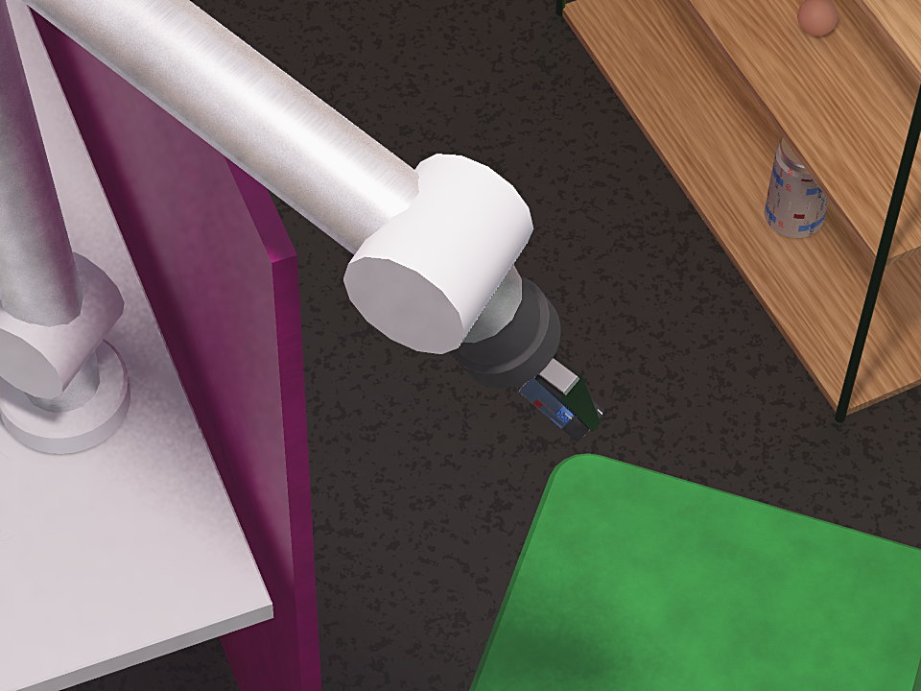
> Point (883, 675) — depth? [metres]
2.44 m
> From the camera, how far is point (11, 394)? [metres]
2.36 m
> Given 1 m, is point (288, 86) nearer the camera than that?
No
